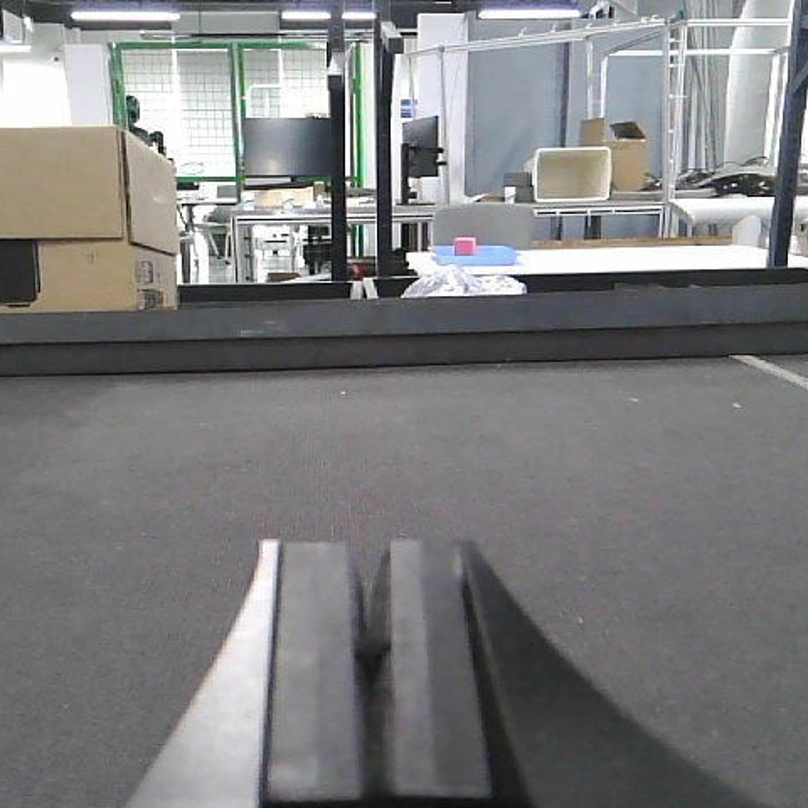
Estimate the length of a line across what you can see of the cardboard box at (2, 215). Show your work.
True span ≈ 21.0 cm
Edge pixels: (2, 130), (4, 310)
Span in pixels = √((4 - 2)² + (310 - 130)²) = 180 px
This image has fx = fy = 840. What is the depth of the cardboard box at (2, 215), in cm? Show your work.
Distance from the camera = focal length × true span / span in pixels = 840 × 21.0 / 180 = 98.0 cm
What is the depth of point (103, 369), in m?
1.01
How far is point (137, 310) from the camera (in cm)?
103.1
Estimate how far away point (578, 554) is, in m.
0.52
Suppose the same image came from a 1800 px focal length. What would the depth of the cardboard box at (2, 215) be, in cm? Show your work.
Distance from the camera = focal length × true span / span in pixels = 1800 × 21.0 / 180 = 210.0 cm
